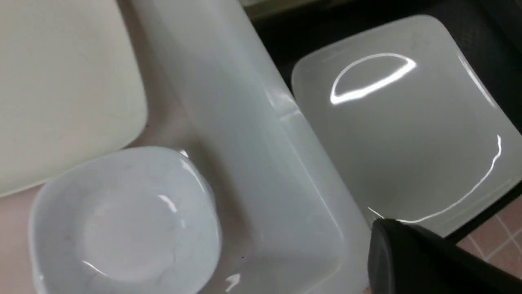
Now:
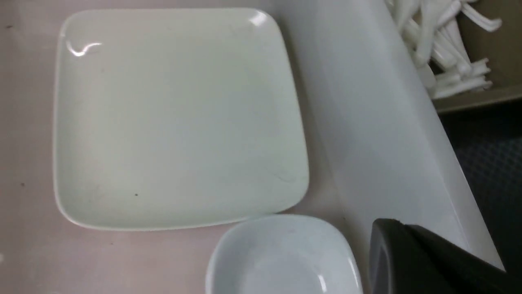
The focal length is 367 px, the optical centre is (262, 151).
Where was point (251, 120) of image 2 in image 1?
[70, 58]
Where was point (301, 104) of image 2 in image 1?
[130, 32]
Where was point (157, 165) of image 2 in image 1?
out of view
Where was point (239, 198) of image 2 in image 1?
[72, 146]
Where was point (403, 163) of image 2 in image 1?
[217, 64]
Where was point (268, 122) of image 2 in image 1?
[92, 57]
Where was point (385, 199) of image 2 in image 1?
[218, 109]
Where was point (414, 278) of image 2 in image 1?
on the gripper
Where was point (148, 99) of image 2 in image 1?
out of view
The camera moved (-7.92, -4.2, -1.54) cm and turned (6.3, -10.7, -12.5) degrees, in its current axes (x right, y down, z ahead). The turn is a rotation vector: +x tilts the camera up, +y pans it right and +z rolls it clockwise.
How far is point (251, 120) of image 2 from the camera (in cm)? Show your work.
In image 1: (70, 58)
Lens distortion: small
Without the rotation = (70, 58) rotated by (-6.3, 10.7, 12.5) degrees = (171, 76)
Shift in x = 171 - 251 = -80 px
Pixels from centre = 171 - 262 = -91 px
Depth = (focal length * move right - pixels from centre * move ahead) / shift = (367 * (-7.92) - (-91) * (-1.54)) / (-80) = (-2906.64 - 140.14) / (-80) = -3046.78 / (-80) = 38.1 cm
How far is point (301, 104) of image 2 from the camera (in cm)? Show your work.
In image 1: (130, 32)
Lens distortion: small
Without the rotation = (130, 32) rotated by (-6.3, 10.7, 12.5) degrees = (228, 62)
Shift in x = 228 - 301 = -73 px
Pixels from centre = 228 - 262 = -34 px
Depth = (focal length * move right - pixels from centre * move ahead) / shift = (367 * (-7.92) - (-34) * (-1.54)) / (-73) = (-2906.64 - 52.36) / (-73) = -2959 / (-73) = 40.5 cm
